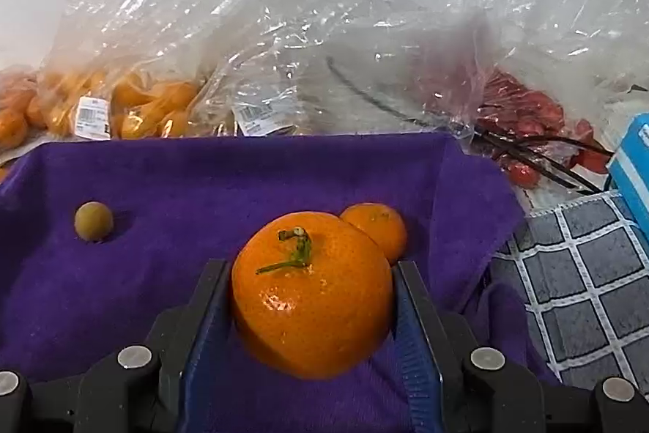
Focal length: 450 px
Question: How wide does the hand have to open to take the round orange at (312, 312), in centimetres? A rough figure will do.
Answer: Around 4 centimetres

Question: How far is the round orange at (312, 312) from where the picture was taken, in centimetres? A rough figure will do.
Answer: Around 10 centimetres

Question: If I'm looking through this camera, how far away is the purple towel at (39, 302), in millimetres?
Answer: Around 247 millimetres

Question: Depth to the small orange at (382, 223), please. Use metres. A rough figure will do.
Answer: Around 0.25 metres

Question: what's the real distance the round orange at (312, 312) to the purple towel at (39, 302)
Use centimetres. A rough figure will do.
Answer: Around 24 centimetres

